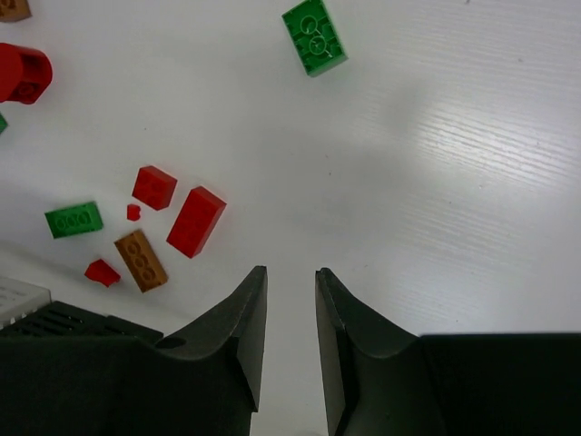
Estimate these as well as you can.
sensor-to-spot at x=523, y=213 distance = 0.28 m
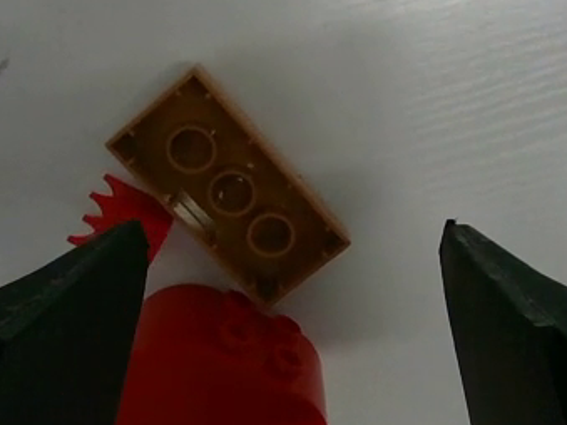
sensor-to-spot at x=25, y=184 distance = 0.19 m
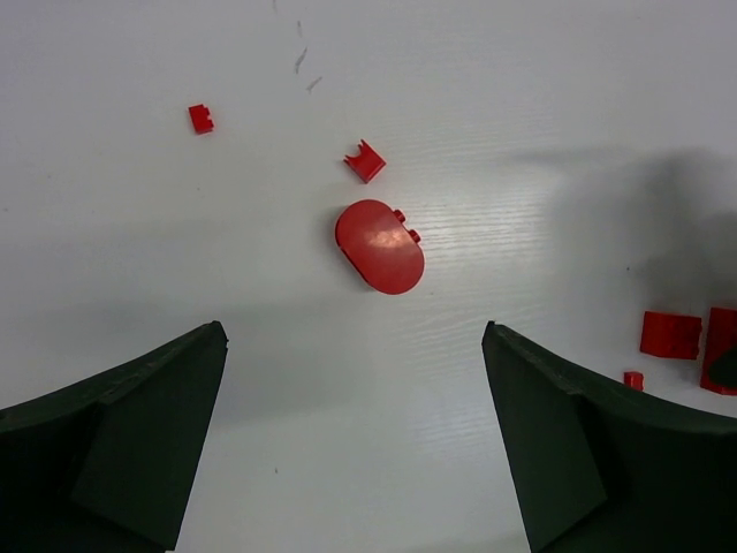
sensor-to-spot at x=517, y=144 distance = 0.32 m
